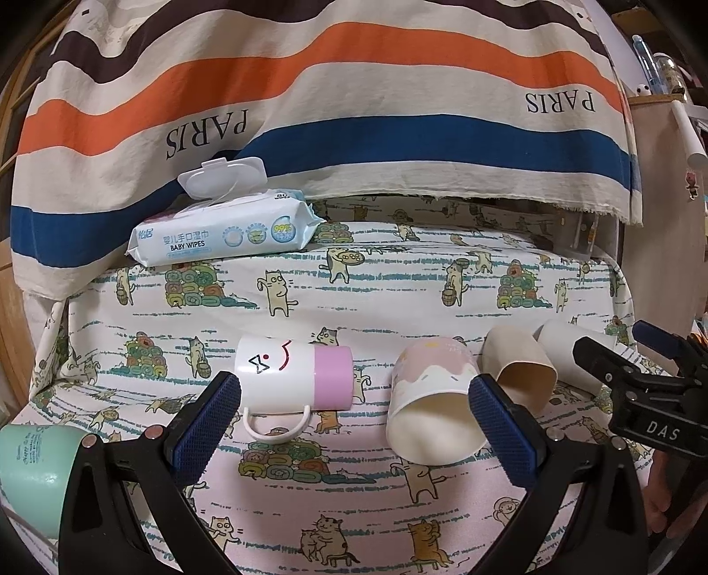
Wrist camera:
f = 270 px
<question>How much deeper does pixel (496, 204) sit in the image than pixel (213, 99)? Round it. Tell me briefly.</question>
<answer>About 9 inches.</answer>
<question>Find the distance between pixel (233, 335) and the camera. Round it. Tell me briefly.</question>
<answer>Looks like 11 inches.</answer>
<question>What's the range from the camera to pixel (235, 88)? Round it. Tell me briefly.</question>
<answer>The depth is 9 inches.</answer>
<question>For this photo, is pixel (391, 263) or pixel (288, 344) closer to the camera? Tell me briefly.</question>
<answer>That's pixel (288, 344).</answer>
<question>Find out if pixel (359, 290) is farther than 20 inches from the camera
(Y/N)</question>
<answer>N</answer>
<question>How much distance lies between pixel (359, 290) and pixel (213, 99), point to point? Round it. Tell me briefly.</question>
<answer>Best guess: 11 inches.</answer>
